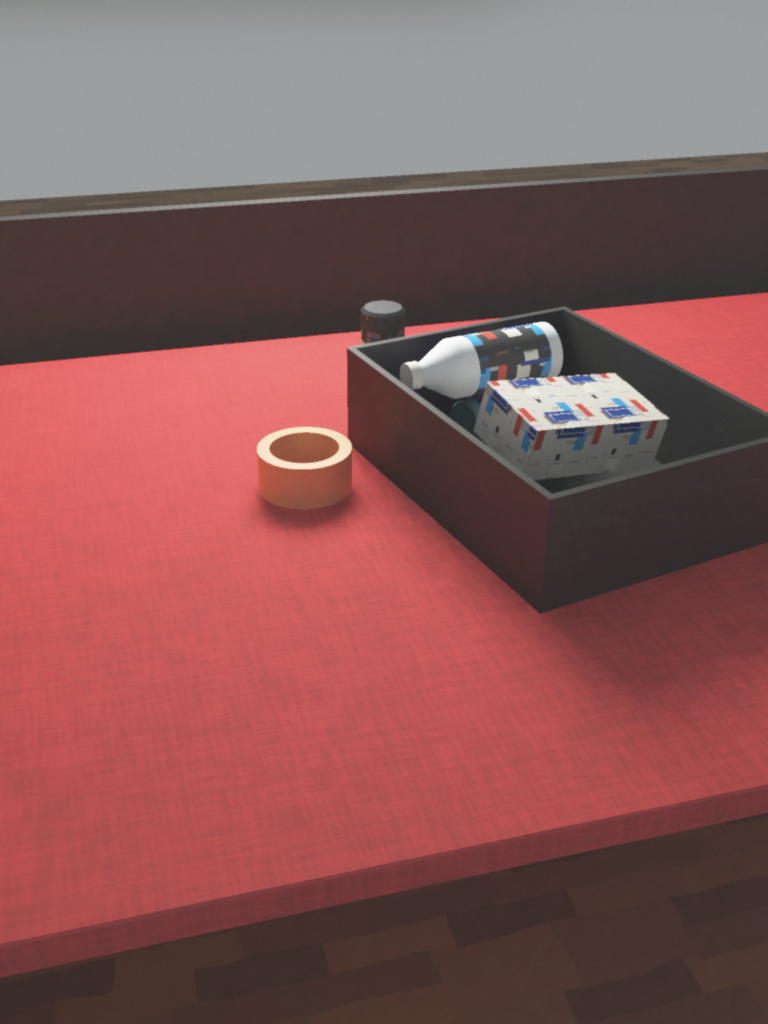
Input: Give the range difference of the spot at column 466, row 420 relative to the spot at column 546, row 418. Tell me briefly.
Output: By about 0.17 metres.
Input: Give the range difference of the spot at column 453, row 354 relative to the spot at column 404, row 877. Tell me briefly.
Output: By about 0.45 metres.
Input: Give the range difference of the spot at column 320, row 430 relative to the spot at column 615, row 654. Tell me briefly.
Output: By about 0.28 metres.
